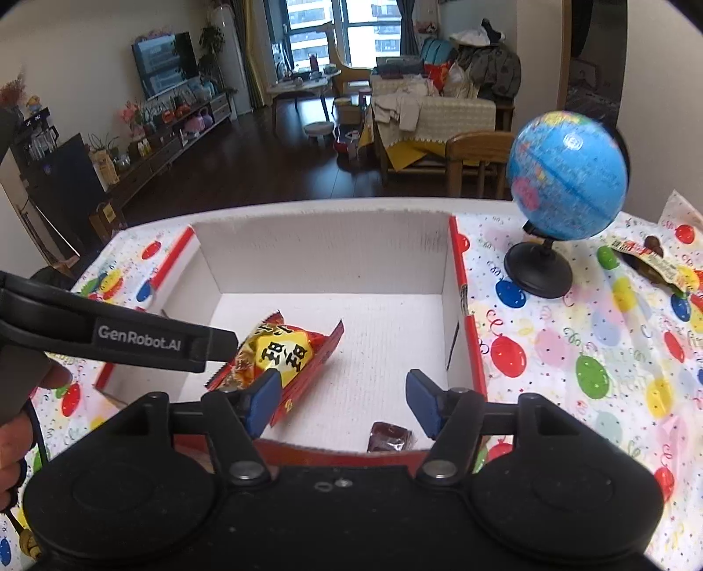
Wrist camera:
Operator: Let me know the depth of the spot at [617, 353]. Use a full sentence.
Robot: The spot at [617, 353] lies at roughly 26.7 cm from the camera.
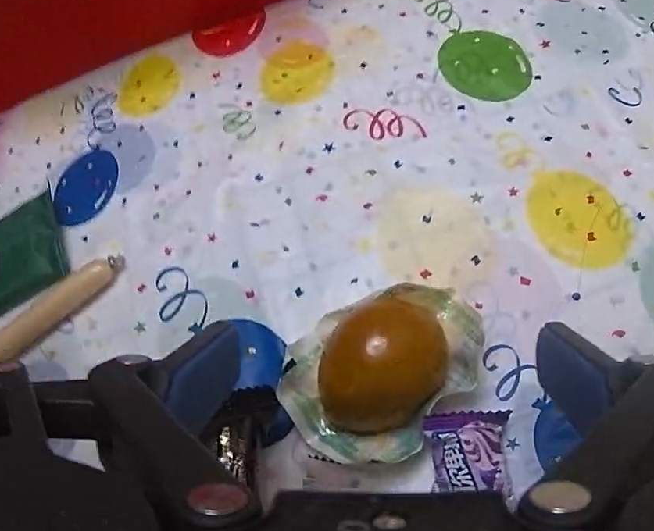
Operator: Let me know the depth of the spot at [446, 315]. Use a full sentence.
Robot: The spot at [446, 315] lies at roughly 18.4 cm from the camera.
